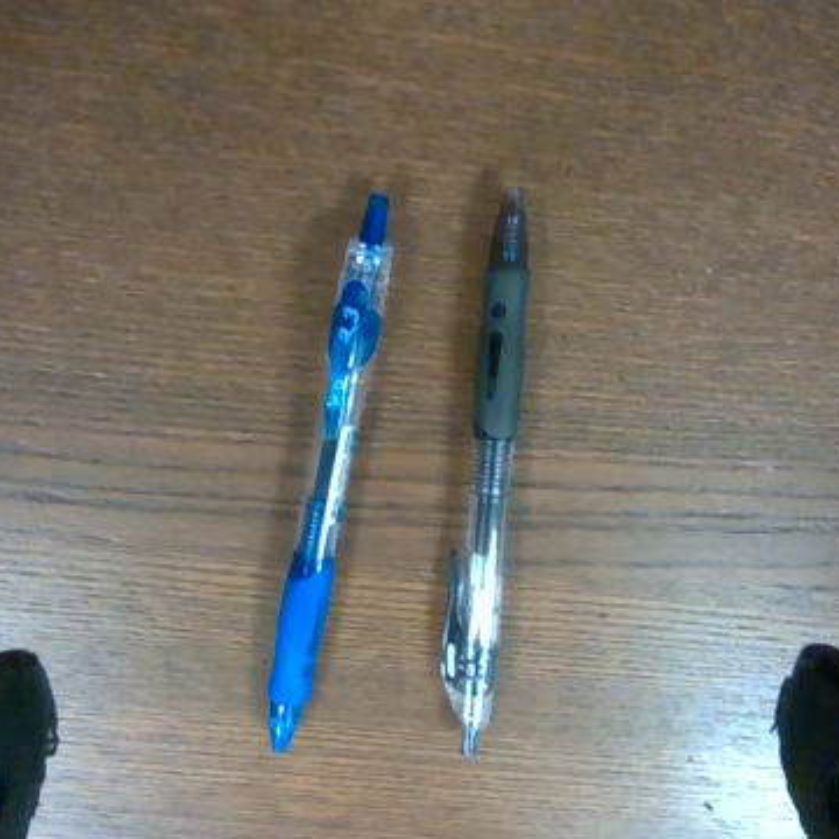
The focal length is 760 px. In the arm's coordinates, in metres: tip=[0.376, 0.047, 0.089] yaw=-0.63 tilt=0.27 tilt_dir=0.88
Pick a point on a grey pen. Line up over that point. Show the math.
Grey pen: at (478, 562)
Going straight down, the gripper lands at: (416, 480)
Gap right in the image ≈ 0.016 m
Gap up in the image ≈ -0.020 m
Image right, in the arm's axes = (cos(yaw), sin(yaw)) = (cos(-0.63), sin(-0.63)) = (0.808, -0.589)
Image up, in the arm's axes = (-sin(yaw), cos(yaw)) = (0.589, 0.808)
Move = gap right × image right + gap up × image up = 0.016 × (0.808, -0.589) + (-0.020) × (0.589, 0.808) = (0.001, -0.026) m
Target = tip + move = (0.376, 0.047) + (0.001, -0.026) = (0.377, 0.021) m
Length of the move = √(0.001² + (-0.026)²) = 0.026 m
Lined up already (within 0.02 m)? 0.026 ≥ 0.02, so no
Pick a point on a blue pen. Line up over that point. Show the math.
Blue pen: at (355, 336)
Going straight down, the gripper lands at: (416, 480)
Gap right in the image ≈ -0.013 m
Gap up in the image ≈ 0.037 m
Image right, in the arm's axes = (cos(yaw), sin(yaw)) = (cos(-0.63), sin(-0.63)) = (0.808, -0.589)
Image up, in the arm's axes = (-sin(yaw), cos(yaw)) = (0.589, 0.808)
Move = gap right × image right + gap up × image up = -0.013 × (0.808, -0.589) + 0.037 × (0.589, 0.808) = (0.011, 0.038) m
Target = tip + move = (0.376, 0.047) + (0.011, 0.038) = (0.387, 0.085) m
Length of the move = √(0.011² + 0.038²) = 0.040 m
Lined up already (within 0.02 m)? 0.040 ≥ 0.02, so no
